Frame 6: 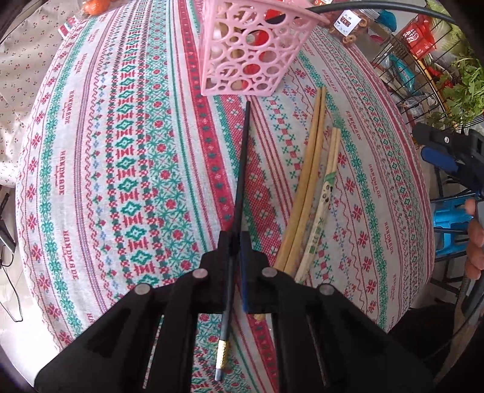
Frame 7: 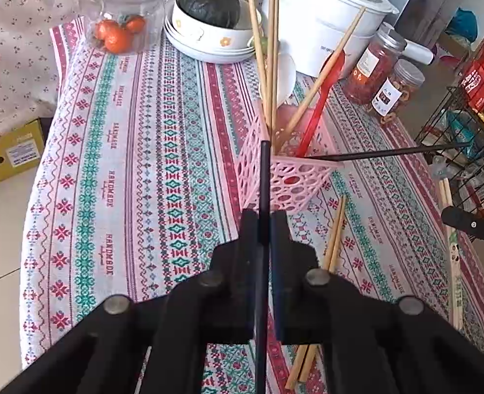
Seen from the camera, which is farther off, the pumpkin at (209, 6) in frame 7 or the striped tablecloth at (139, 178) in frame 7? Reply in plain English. the pumpkin
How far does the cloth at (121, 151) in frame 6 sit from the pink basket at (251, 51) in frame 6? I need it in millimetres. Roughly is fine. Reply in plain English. Estimated: 122 millimetres.
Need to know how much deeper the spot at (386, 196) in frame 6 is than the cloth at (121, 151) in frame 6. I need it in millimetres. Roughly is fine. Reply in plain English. 43 millimetres.
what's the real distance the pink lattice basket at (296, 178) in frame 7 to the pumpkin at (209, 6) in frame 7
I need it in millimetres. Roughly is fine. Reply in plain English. Close to 292 millimetres.
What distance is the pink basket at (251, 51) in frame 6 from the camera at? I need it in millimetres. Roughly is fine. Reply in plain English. About 103 millimetres from the camera.
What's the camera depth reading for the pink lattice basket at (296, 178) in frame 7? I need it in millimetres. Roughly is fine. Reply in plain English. Its depth is about 277 millimetres.
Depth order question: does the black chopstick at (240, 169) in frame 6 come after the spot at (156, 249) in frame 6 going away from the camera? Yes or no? Yes.
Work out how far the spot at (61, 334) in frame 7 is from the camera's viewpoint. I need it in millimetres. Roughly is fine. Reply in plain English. Approximately 205 millimetres.
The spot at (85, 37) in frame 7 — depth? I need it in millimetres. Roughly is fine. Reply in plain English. Close to 399 millimetres.
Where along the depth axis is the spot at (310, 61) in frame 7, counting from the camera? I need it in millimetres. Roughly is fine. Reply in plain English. About 464 millimetres.
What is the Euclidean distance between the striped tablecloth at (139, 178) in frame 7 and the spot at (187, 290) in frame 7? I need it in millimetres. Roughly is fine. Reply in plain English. It's about 253 millimetres.
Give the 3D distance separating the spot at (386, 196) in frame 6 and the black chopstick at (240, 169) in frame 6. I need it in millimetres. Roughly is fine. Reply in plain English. I'd say 181 millimetres.
